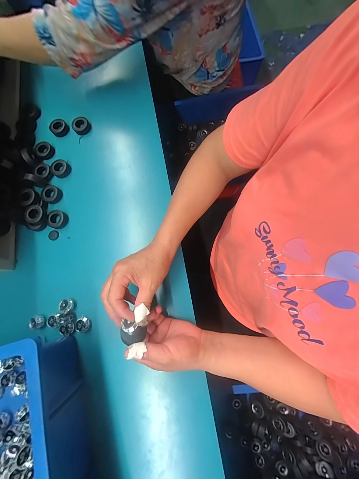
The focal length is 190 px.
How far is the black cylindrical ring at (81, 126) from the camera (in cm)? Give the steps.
Opposite edges: (74, 118), (87, 133)
Real span ~ 4.7 cm
Span in pixels = sqrt((87 - 74)**2 + (133 - 118)**2) = 20 px
Depth = focal length * real span / span in pixels = 190 * 4.7 / 20 = 44.6 cm
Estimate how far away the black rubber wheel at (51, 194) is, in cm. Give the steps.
Opposite edges: (41, 194), (62, 194)
Real span ~ 4.7 cm
Span in pixels = 62 - 41 = 21 px
Depth = focal length * real span / span in pixels = 190 * 4.7 / 21 = 42.5 cm
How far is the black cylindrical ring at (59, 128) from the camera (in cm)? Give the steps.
Opposite edges: (52, 121), (66, 135)
Real span ~ 4.8 cm
Span in pixels = sqrt((66 - 52)**2 + (135 - 121)**2) = 20 px
Depth = focal length * real span / span in pixels = 190 * 4.8 / 20 = 45.6 cm
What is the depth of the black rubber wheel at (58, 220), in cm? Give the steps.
Opposite edges: (47, 219), (68, 219)
Real span ~ 4.4 cm
Span in pixels = 68 - 47 = 21 px
Depth = focal length * real span / span in pixels = 190 * 4.4 / 21 = 39.8 cm
